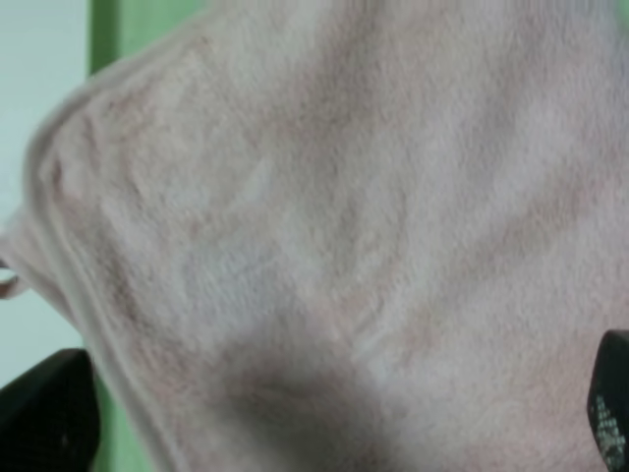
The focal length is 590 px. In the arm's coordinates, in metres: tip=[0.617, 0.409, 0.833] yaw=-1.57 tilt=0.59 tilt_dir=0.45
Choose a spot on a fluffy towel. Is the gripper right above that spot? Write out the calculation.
Fluffy towel: pixel (324, 226)
Where the gripper would land: (388, 360)
Error right in the image: about -0.017 m
Error up in the image: about 0.042 m
Image right, in the arm's axes = (cos(yaw), sin(yaw)) = (cos(-1.57), sin(-1.57)) = (0.001, -1.000)
Image up, in the arm's axes = (-sin(yaw), cos(yaw)) = (1.000, 0.001)
Move = error right * image right + error up * image up = -0.017 * (0.001, -1.000) + 0.042 * (1.000, 0.001) = (0.042, 0.017) m
New position = tip + move = (0.617, 0.409) + (0.042, 0.017) = (0.659, 0.426) m
Length of the move = sqrt(0.042^2 + 0.017^2) = 0.045 m
Lined up (within 0.02 m)? 0.045 >= 0.02, so no
